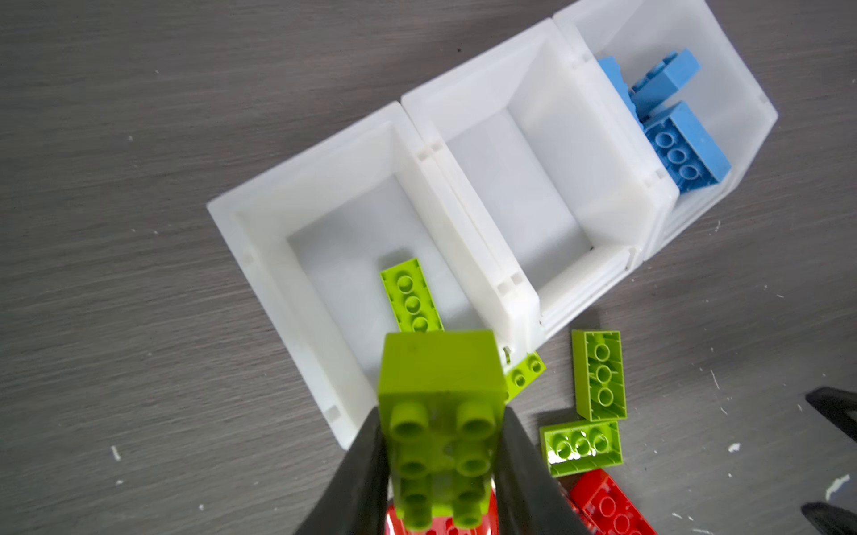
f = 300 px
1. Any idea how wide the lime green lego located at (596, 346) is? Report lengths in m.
0.039 meters.
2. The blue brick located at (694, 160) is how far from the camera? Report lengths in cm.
23.7 centimeters.
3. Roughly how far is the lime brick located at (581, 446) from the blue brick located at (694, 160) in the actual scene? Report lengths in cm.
23.3 centimeters.
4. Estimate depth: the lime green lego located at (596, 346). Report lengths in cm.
24.1 centimeters.
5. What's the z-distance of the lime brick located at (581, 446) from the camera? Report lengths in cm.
24.4 centimeters.
